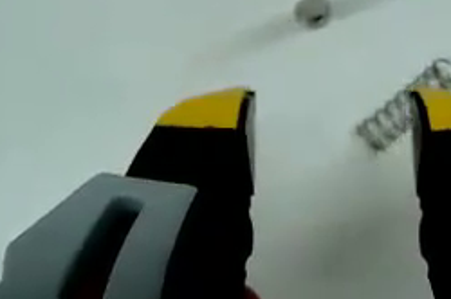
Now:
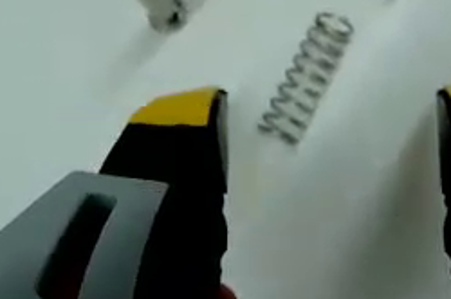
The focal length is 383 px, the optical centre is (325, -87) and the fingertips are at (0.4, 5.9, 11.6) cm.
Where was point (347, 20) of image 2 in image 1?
out of view
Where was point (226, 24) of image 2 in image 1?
[359, 39]
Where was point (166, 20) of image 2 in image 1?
[309, 18]
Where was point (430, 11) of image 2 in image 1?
out of view
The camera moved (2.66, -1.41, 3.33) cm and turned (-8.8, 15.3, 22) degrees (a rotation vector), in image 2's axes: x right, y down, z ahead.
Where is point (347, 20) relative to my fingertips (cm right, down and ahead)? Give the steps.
Match in image 1: out of view, so can't triangulate
Estimated depth ≈ 15.2 cm
Right of the camera ≈ 0.9 cm
Down from the camera ≈ 4.4 cm
From the fingertips = (right, down, depth) - fingertips = (0.9, 4.4, 15.2) - (0.4, 5.9, 11.6) = (0.5, -1.5, 3.6) cm
Would the fingertips close on that exact spot? no
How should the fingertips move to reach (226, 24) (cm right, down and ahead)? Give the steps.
Match in image 1: (359, 39)
Lens distortion: too large to triangulate
Estimated depth ≈ 15.0 cm
Right of the camera ≈ -4.1 cm
Down from the camera ≈ 4.6 cm
From the fingertips = (right, down, depth) - fingertips = (-4.1, 4.6, 15.0) - (0.4, 5.9, 11.6) = (-4.5, -1.3, 3.4) cm
Would the fingertips close on that exact spot? no
